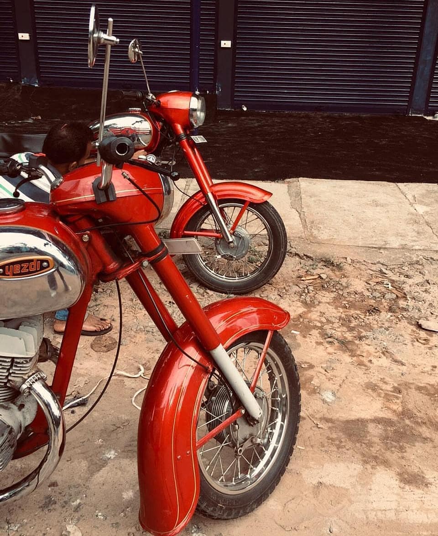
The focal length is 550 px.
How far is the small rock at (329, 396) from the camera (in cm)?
285.4
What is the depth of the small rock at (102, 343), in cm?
323.4
